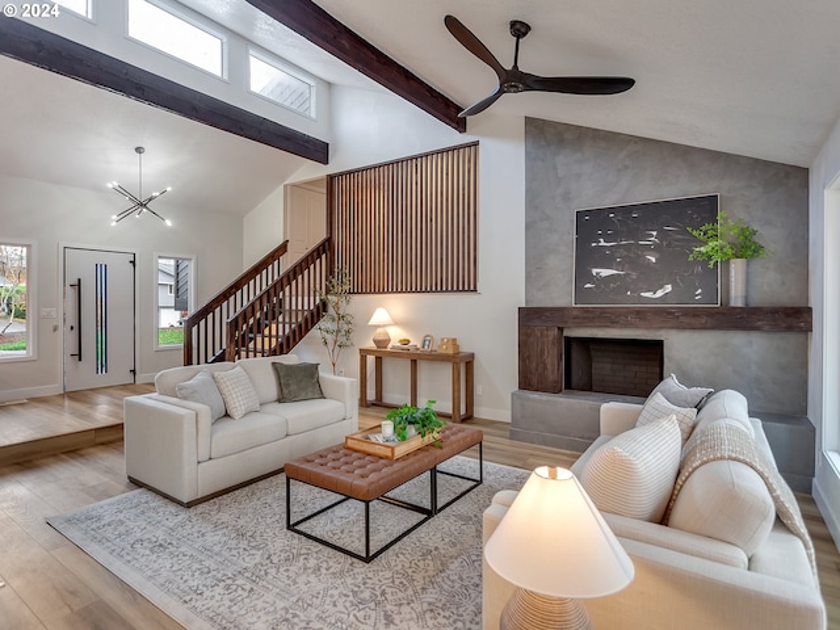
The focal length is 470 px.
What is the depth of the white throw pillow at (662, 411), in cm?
271.9
